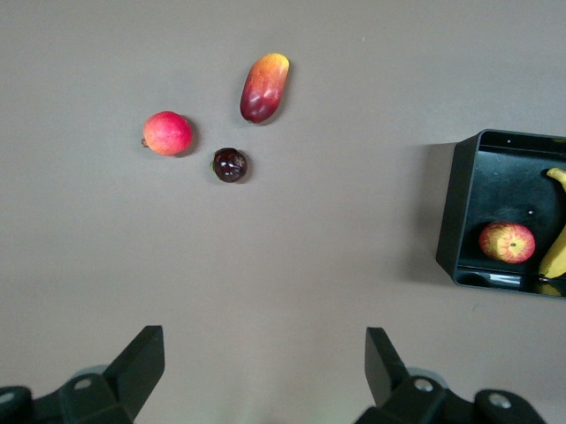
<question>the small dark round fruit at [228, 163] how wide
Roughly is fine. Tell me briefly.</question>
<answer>About 6 cm.</answer>
